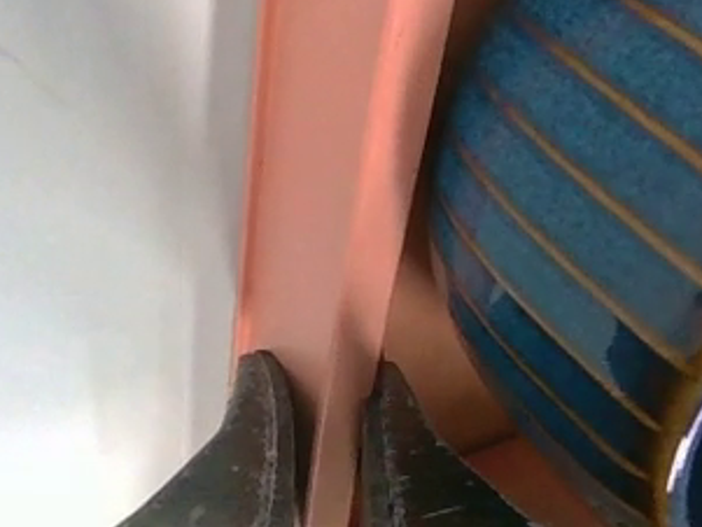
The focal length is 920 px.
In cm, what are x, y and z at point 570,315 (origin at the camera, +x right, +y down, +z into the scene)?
(2.5, 0.6, 10.5)

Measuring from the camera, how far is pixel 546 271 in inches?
4.22

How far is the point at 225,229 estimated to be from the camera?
148mm

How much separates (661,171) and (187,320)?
0.087 m

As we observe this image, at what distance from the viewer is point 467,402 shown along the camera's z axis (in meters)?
0.182

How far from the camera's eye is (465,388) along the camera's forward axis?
0.590 feet

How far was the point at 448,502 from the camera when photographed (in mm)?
87

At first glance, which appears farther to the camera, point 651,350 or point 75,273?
point 75,273

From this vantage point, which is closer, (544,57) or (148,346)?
(544,57)

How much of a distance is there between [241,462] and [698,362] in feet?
0.160

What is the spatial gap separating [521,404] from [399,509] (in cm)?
3.7

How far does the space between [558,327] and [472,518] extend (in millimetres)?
31

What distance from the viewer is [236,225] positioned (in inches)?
5.82

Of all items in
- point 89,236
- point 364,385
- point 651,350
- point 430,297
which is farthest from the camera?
point 430,297

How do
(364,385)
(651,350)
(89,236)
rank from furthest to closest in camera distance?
(89,236) → (364,385) → (651,350)

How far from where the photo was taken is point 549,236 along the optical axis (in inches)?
4.19

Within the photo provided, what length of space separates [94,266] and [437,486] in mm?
75

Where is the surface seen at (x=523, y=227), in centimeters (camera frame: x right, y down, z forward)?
(2.1, -0.4, 11.0)

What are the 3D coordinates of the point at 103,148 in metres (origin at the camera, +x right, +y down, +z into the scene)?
(-0.036, -0.017, 0.133)

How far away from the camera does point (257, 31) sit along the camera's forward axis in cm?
13.1

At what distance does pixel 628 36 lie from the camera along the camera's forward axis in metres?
0.104

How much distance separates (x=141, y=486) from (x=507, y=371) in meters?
0.086
